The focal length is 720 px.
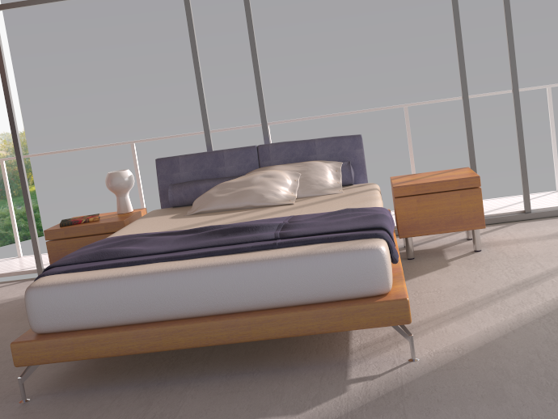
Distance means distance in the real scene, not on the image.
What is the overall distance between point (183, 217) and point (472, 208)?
2.06m

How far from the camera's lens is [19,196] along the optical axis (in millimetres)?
24587

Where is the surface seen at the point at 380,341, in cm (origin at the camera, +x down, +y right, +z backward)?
(68, 53, -373)

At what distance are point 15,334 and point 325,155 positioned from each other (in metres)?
2.56

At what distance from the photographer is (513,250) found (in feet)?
16.8

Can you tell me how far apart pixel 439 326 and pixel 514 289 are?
706 millimetres

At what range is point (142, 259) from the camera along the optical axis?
3773mm

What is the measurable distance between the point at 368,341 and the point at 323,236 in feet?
2.01

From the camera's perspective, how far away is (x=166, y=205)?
19.2 ft

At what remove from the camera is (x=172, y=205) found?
5674 millimetres

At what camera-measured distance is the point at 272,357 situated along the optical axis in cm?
375

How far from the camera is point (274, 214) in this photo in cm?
467

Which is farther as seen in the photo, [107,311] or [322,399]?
[107,311]

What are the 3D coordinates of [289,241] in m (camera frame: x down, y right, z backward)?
(0.16, 0.06, -3.64)

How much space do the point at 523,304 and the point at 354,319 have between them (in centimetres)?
113

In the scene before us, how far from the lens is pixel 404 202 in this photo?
5.16m

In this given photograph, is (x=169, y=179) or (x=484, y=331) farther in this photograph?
(x=169, y=179)

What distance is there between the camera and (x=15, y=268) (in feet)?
22.4

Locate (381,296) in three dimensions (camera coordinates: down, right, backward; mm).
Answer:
(418, 493, -3452)

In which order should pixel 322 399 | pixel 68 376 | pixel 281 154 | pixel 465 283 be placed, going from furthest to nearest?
pixel 281 154 → pixel 465 283 → pixel 68 376 → pixel 322 399

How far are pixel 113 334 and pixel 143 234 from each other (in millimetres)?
978

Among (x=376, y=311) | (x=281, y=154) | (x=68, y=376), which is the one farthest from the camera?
(x=281, y=154)

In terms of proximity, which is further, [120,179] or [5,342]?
[120,179]
